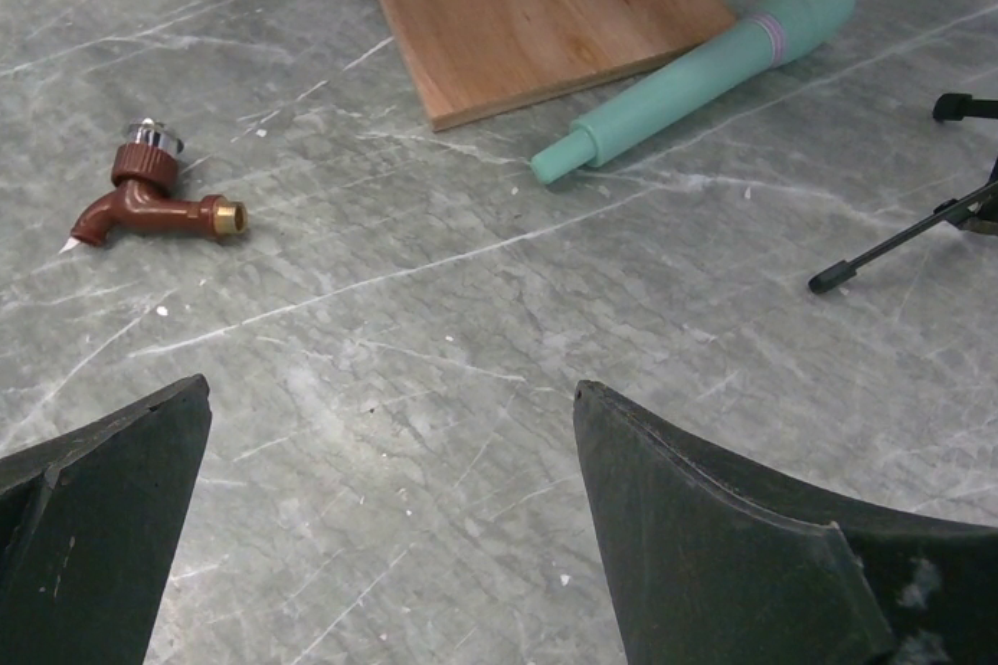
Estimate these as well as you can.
Pulling the mint-green microphone @ 805,10 to centre it in the picture: is the leading edge its right or left side?
left

Suppose the mint-green microphone @ 805,10 is slid to the left in the camera's view while the gripper stays still. Relative to the gripper, is the mint-green microphone @ 805,10 moving toward it or away from it?
toward it

